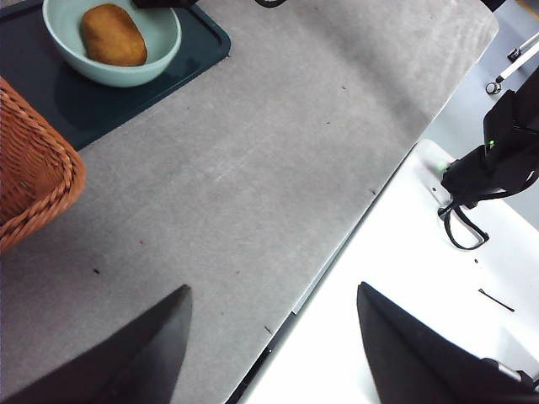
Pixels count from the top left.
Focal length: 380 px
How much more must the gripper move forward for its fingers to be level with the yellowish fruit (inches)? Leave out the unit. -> 11.7
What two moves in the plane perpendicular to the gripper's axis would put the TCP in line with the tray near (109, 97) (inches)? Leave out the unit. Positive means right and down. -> [-6.7, -1.4]
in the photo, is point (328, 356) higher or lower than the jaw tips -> lower
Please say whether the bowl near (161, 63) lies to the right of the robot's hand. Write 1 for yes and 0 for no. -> 0
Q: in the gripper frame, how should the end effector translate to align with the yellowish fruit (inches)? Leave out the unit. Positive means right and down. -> [-6.2, -3.6]
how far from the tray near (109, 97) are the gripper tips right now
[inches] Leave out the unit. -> 13.7
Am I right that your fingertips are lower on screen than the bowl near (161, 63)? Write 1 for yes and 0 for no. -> 1
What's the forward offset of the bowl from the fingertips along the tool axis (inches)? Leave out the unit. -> 11.2
